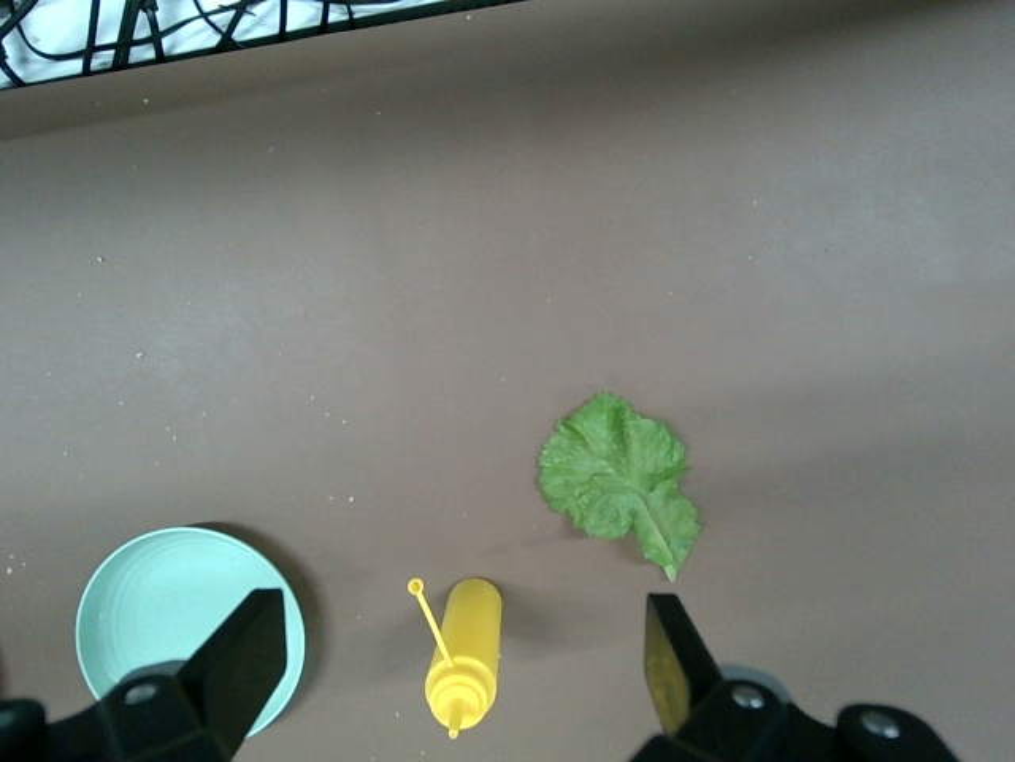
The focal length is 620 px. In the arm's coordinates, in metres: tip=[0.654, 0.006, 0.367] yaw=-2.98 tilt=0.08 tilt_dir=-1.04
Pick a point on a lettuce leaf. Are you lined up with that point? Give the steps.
Lettuce leaf: pixel (611, 464)
Going straight down, the gripper lands at: (508, 436)
Error right in the image ≈ 0.088 m
Error up in the image ≈ -0.022 m
Image right, in the arm's axes = (cos(yaw), sin(yaw)) = (cos(-2.98), sin(-2.98)) = (-0.987, -0.161)
Image up, in the arm's axes = (-sin(yaw), cos(yaw)) = (0.161, -0.987)
Move = error right * image right + error up * image up = 0.088 * (-0.987, -0.161) + (-0.022) * (0.161, -0.987) = (-0.090, 0.008) m
Target = tip + move = (0.654, 0.006) + (-0.090, 0.008) = (0.564, 0.014) m
Length of the move = sqrt((-0.090)^2 + 0.008^2) = 0.090 m
Lined up (within 0.02 m)? 0.090 >= 0.02, so no
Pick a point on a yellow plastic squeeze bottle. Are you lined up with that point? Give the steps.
Yellow plastic squeeze bottle: pixel (463, 667)
Going straight down, the gripper lands at: (508, 436)
Error right in the image ≈ -0.027 m
Error up in the image ≈ -0.135 m
Image right, in the arm's axes = (cos(yaw), sin(yaw)) = (cos(-2.98), sin(-2.98)) = (-0.987, -0.161)
Image up, in the arm's axes = (-sin(yaw), cos(yaw)) = (0.161, -0.987)
Move = error right * image right + error up * image up = -0.027 * (-0.987, -0.161) + (-0.135) * (0.161, -0.987) = (0.005, 0.138) m
Target = tip + move = (0.654, 0.006) + (0.005, 0.138) = (0.659, 0.144) m
Length of the move = sqrt(0.005^2 + 0.138^2) = 0.138 m
Lined up (within 0.02 m)? 0.138 >= 0.02, so no
